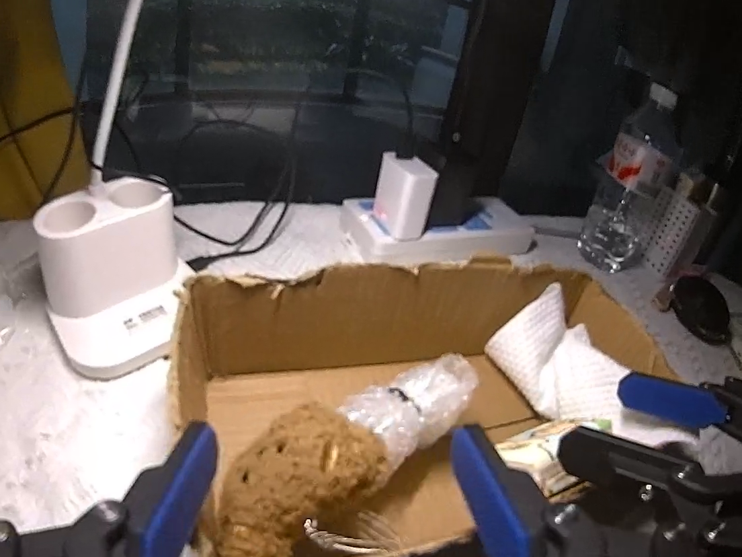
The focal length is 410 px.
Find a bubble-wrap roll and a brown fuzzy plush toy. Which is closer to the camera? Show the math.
Bubble-wrap roll: at (412, 406), depth ≈ 17.5 cm
Brown fuzzy plush toy: at (298, 490), depth ≈ 13.6 cm
Depths: 13.6 < 17.5
Closer to the camera: brown fuzzy plush toy
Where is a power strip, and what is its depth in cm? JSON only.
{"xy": [437, 236], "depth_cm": 33.0}
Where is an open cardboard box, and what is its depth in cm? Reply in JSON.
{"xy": [368, 309], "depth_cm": 21.2}
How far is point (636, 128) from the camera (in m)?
0.299
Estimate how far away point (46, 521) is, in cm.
14.1
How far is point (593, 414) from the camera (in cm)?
18.4
